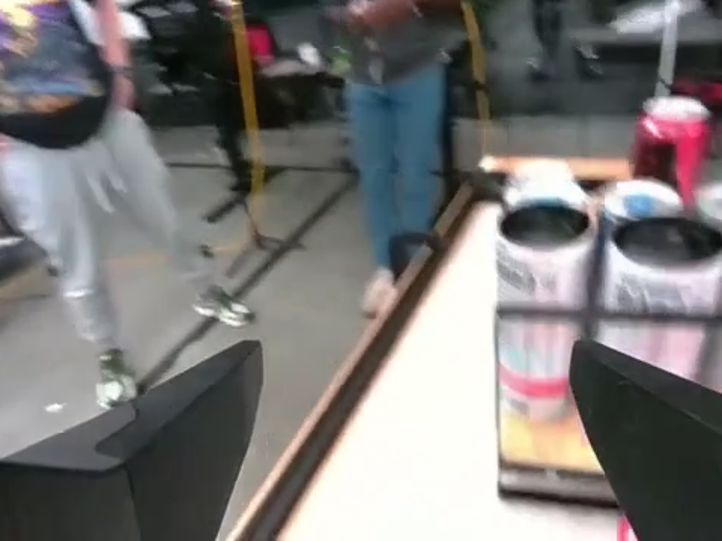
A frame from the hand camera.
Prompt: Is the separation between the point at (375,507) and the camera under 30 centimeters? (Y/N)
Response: N

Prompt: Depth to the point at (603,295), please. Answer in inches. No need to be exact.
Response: That's 11 inches.

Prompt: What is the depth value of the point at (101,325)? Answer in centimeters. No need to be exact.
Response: The camera is 173 centimeters from the point at (101,325).

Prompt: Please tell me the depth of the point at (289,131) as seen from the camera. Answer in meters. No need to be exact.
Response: About 4.09 meters.

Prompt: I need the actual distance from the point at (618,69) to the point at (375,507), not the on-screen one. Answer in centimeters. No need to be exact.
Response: I'd say 97 centimeters.

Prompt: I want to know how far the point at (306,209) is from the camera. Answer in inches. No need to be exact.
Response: The camera is 112 inches from the point at (306,209).

